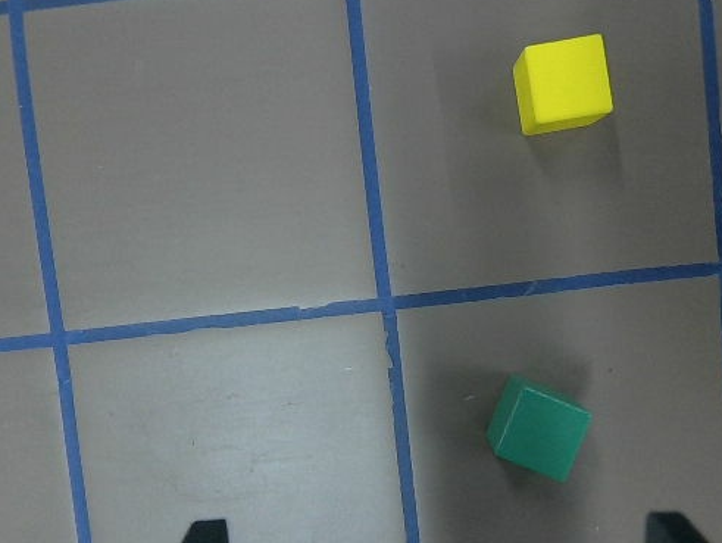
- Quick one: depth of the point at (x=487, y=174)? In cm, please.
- about 48.2 cm
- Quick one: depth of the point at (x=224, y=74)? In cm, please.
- about 48.7 cm
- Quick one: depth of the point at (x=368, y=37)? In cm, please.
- about 48.3 cm
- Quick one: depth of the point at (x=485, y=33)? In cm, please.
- about 47.9 cm
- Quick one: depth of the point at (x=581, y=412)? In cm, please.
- about 43.4 cm
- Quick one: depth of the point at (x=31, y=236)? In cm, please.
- about 49.6 cm
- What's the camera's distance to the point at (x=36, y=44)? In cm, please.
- about 49.2 cm
